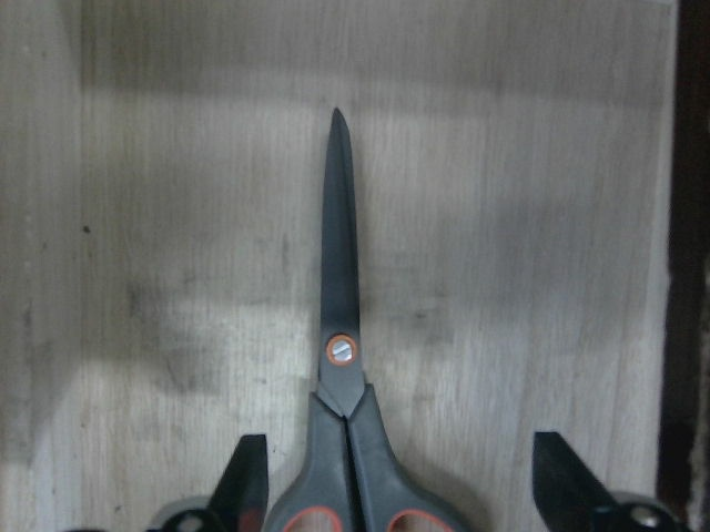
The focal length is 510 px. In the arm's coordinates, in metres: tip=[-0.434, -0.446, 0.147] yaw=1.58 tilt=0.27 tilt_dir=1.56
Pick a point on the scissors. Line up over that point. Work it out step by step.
Scissors: at (351, 481)
Going straight down, the gripper lands at: (376, 423)
Offset right in the picture ≈ -0.009 m
Offset up in the picture ≈ -0.021 m
Picture right, in the arm's axes = (cos(yaw), sin(yaw)) = (cos(1.58), sin(1.58)) = (-0.009, 1.000)
Picture up, in the arm's axes = (-sin(yaw), cos(yaw)) = (-1.000, -0.009)
Move = offset right × picture right + offset up × picture up = -0.009 × (-0.009, 1.000) + (-0.021) × (-1.000, -0.009) = (0.021, -0.009) m
Goal = tip + move = (-0.434, -0.446) + (0.021, -0.009) = (-0.413, -0.455) m
Length of the move = √(0.021² + (-0.009)²) = 0.023 m
Lined up before the move (within 0.02 m)? 0.023 ≥ 0.02, so no
